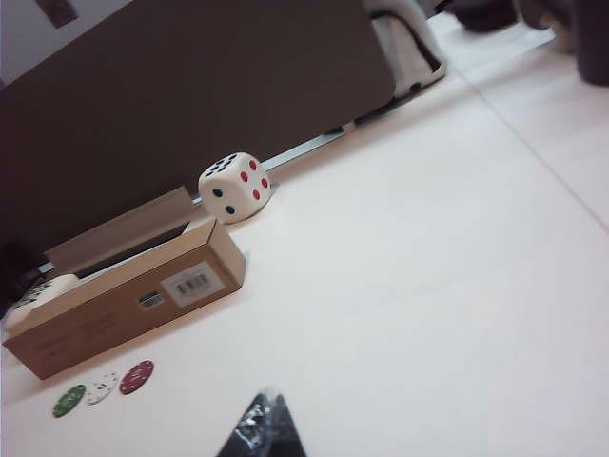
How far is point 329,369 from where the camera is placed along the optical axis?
315 mm

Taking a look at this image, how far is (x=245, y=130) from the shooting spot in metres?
0.761

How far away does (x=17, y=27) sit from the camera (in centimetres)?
175.3

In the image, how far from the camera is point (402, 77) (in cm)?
73.8

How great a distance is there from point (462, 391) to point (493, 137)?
32.9 cm

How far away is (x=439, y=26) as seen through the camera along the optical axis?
113.6cm

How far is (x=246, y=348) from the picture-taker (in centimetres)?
38.6

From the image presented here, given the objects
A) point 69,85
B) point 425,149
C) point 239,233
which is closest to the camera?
point 425,149

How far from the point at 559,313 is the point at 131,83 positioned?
27.98 inches

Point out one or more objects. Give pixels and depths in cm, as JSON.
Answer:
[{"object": "large white die", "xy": [233, 188], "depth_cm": 62.7}, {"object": "green chip", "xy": [69, 402], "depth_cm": 45.9}]

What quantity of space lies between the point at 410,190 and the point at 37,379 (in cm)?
51.8

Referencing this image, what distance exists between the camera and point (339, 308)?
36.8 centimetres

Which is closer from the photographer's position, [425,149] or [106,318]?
[106,318]

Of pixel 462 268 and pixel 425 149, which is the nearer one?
pixel 462 268

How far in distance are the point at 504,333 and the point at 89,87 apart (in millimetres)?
744

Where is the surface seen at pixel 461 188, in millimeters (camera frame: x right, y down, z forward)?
(151, -38, 431)

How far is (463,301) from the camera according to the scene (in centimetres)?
30.7

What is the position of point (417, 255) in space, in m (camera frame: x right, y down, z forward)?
(0.093, 0.025, 0.377)
